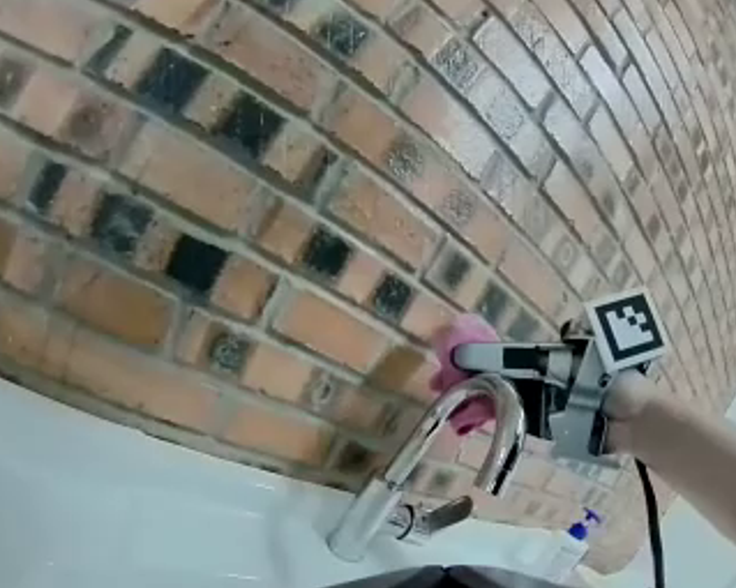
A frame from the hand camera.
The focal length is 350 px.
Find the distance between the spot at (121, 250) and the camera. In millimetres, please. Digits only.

282

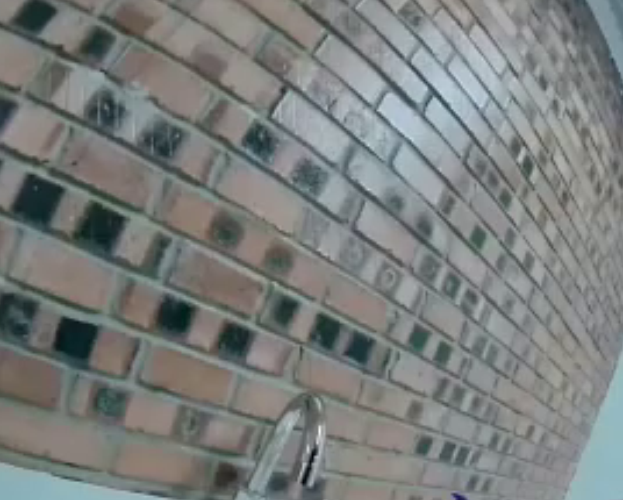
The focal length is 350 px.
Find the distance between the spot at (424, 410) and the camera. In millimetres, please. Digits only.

594

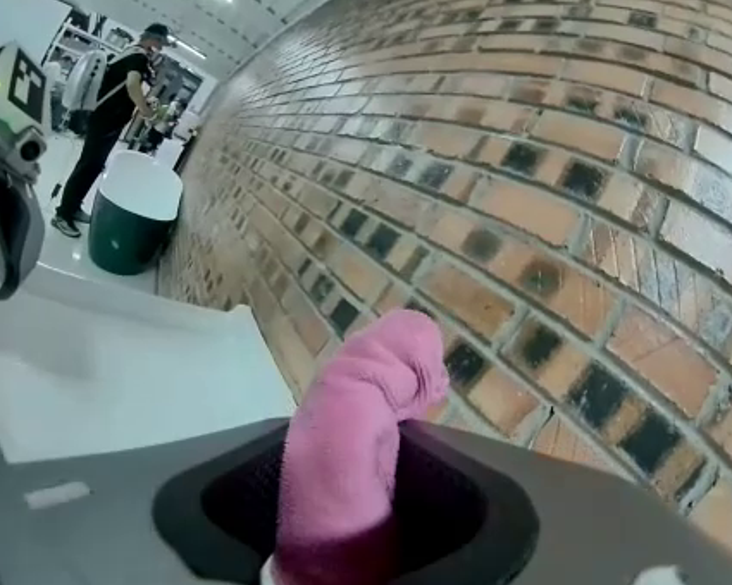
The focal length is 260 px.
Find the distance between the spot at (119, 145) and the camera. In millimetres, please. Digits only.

2349

